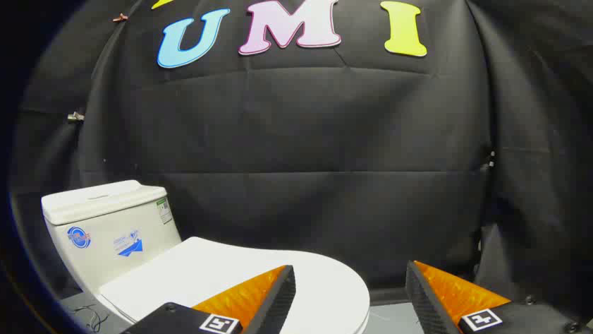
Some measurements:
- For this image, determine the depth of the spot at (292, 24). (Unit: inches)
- Its depth is about 27.6 in.
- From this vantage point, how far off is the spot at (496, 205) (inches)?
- Its depth is about 23.4 in.
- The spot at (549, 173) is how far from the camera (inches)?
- The spot at (549, 173) sits about 14.4 in away.
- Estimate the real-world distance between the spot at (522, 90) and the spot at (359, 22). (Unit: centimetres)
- It comes to 64.5 cm.
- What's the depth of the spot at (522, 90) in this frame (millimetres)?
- 448 mm, roughly.
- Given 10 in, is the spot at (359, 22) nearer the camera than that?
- nope
